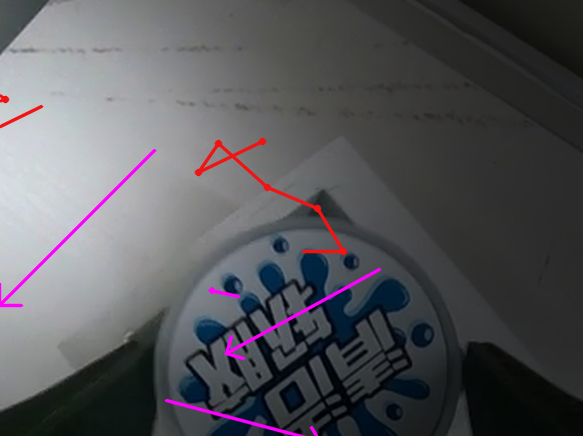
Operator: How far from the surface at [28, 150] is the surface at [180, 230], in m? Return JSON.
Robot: {"answer_m": 0.088}
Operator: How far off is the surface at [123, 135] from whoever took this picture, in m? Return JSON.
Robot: {"answer_m": 0.358}
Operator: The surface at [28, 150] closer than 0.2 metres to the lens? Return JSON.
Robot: {"answer": false}
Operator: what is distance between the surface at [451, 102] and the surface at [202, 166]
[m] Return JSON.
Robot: {"answer_m": 0.136}
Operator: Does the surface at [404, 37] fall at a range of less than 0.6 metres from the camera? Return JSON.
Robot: {"answer": true}
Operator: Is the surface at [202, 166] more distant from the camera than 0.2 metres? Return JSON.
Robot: {"answer": true}
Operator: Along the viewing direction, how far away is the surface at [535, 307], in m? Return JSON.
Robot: {"answer_m": 0.332}
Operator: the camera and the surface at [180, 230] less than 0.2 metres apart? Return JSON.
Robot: {"answer": false}
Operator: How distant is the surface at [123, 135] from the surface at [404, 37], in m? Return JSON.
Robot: {"answer_m": 0.161}
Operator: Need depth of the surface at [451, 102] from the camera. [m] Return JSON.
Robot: {"answer_m": 0.365}
